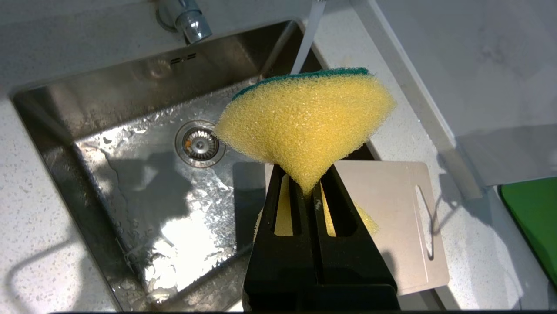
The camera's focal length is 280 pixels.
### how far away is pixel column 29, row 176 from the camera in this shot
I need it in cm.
34.8 centimetres

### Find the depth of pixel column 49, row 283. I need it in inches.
13.1 inches

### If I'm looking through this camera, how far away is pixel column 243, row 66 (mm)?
618 millimetres

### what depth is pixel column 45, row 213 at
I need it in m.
0.345 metres

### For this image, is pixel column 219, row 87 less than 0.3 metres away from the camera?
No

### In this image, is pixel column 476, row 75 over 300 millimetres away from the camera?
Yes

